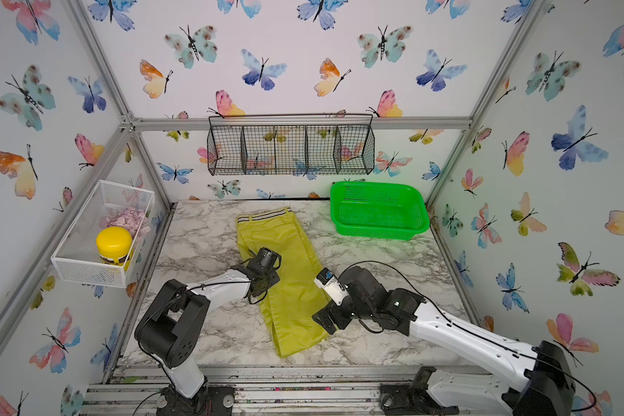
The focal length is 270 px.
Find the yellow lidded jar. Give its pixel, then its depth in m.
(113, 244), 0.643 m
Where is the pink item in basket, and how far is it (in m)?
(133, 220), 0.701 m
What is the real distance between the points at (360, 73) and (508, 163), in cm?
52.3
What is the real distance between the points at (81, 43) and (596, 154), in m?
1.274
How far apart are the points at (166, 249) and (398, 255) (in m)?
0.911
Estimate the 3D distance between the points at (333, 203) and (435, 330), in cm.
68.9
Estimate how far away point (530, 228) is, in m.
0.750
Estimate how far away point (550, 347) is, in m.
0.428
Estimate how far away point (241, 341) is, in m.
0.863
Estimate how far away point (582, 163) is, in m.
0.610
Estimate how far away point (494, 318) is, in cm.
89.2
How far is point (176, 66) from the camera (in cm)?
83.4
